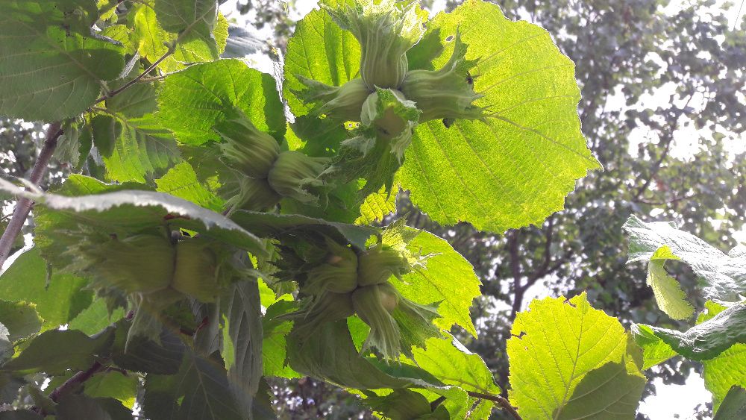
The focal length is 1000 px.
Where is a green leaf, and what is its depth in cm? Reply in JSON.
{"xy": [347, 362], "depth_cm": 39.6}
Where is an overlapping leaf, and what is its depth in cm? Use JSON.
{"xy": [218, 101], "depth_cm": 40.8}
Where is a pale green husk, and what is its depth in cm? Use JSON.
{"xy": [126, 262], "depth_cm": 33.4}
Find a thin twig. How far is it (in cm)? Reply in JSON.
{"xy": [138, 77], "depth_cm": 51.4}
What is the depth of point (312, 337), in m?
0.393
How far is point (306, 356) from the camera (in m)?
0.399
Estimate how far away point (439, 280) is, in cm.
44.6
